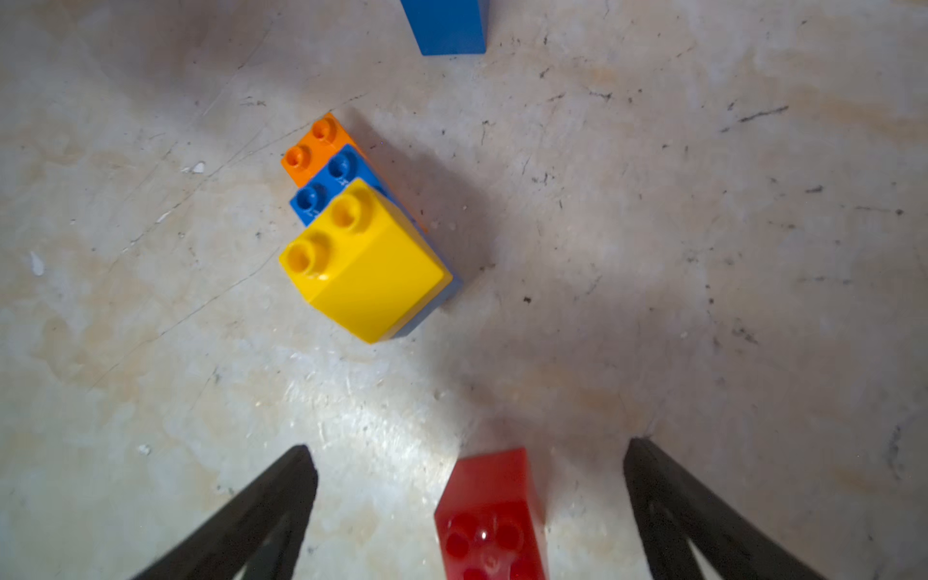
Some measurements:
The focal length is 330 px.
- If the picture were flipped upside down, would the blue brick at (449,22) be above the separate orange brick at (326,137)?
= no
- Measuring the gap starting at the separate orange brick at (326,137) and ending at the gripper, which direction would the ruler point, from the camera's view, left or right?
= right
